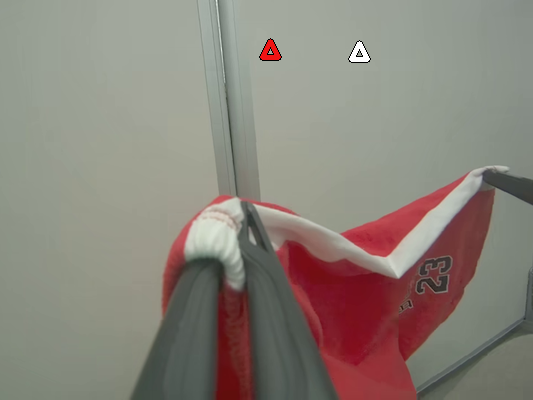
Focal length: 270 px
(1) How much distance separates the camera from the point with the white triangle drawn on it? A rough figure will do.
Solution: 48 centimeters.
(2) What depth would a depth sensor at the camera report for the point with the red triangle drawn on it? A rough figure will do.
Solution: 41 centimeters.
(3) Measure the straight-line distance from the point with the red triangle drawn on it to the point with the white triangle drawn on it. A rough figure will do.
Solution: 17 centimeters.
